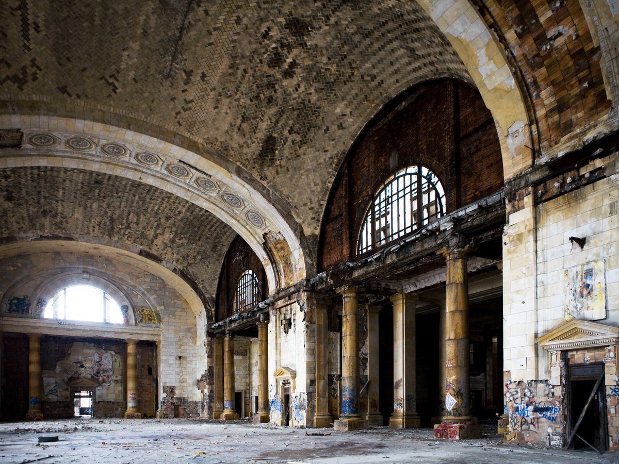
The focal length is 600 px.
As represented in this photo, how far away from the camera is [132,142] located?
19.1 m

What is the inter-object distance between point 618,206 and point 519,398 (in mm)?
3941

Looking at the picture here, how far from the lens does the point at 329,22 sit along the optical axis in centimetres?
1543

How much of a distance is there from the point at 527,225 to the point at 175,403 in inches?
949

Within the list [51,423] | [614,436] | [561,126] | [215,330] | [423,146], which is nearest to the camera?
[614,436]

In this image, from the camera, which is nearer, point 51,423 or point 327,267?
point 327,267

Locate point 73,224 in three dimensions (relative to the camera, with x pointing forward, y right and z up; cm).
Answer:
(2672, -1059, 34)

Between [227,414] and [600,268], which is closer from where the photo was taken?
[600,268]

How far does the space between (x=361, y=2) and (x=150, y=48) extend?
19.3 ft

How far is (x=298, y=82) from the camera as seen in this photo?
17719mm

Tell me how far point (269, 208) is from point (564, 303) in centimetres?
1232

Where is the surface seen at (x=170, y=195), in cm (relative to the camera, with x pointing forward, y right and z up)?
(2441, -570, 151)

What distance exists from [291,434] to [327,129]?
9492 millimetres

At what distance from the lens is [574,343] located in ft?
33.4

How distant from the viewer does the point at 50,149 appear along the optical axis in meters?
19.5

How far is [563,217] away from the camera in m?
10.9

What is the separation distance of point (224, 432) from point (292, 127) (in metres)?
9.66

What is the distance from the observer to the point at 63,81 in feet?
55.0

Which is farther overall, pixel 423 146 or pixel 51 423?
pixel 51 423

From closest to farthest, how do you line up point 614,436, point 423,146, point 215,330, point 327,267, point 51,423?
point 614,436 → point 423,146 → point 327,267 → point 51,423 → point 215,330

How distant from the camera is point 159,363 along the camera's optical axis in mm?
31281

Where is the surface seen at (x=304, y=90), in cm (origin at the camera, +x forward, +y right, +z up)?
(1808, -16, 428)

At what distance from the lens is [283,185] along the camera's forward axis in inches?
824
